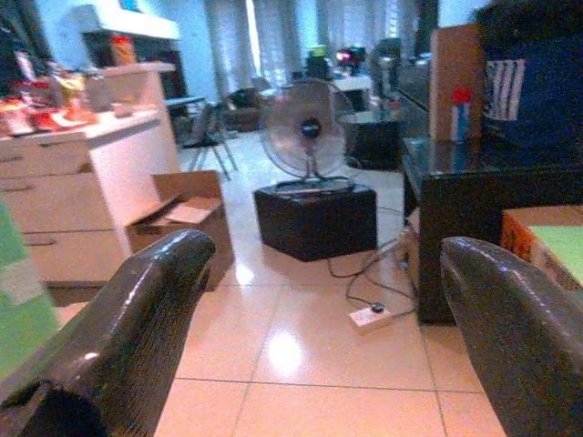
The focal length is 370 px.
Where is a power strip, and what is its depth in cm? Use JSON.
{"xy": [367, 320], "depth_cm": 117.3}
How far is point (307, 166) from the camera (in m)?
1.568
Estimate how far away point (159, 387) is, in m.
0.073
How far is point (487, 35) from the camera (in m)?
1.035
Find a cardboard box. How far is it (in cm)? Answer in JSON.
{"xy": [142, 228], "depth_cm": 135.7}
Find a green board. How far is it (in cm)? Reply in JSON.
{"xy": [29, 322], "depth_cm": 40.6}
